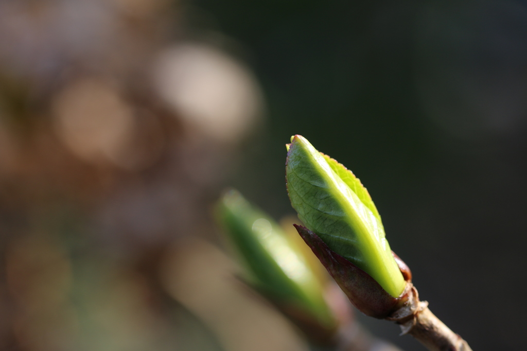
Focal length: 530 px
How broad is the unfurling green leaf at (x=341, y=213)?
0.9 cm.
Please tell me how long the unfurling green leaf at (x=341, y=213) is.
2.5 cm.
